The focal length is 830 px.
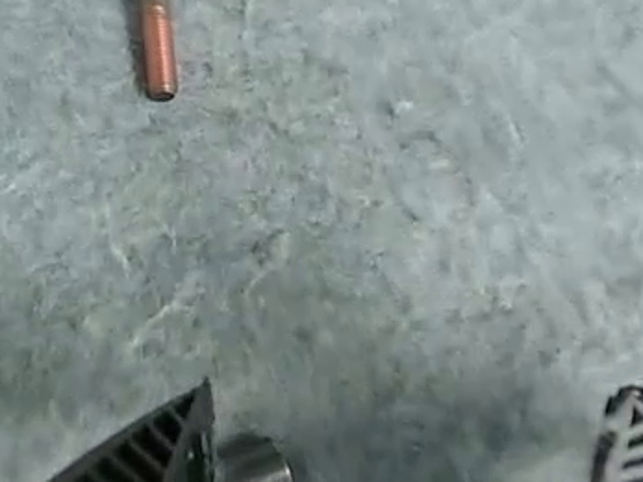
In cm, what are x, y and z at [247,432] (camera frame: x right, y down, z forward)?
(-2.0, 5.3, 22.8)

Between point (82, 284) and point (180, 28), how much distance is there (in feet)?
0.32

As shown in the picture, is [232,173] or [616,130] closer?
[232,173]

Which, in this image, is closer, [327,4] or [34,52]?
[34,52]

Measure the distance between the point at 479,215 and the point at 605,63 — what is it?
0.281 feet

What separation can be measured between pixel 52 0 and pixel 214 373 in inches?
5.36

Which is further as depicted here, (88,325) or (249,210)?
(249,210)

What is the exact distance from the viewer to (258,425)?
23.1 cm

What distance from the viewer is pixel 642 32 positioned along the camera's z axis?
325 millimetres

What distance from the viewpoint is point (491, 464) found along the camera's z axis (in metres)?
0.24

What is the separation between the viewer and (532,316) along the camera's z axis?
26.5 cm

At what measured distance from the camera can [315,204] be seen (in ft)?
0.86

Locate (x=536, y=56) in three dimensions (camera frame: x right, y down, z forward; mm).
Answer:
(77, -66, 309)

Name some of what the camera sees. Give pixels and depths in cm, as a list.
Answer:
- dark sleeve (251,481): 21.5 cm

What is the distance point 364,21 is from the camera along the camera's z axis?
0.30 meters

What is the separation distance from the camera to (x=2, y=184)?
243 millimetres

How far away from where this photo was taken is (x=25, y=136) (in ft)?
0.82

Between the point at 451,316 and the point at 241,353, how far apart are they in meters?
0.07
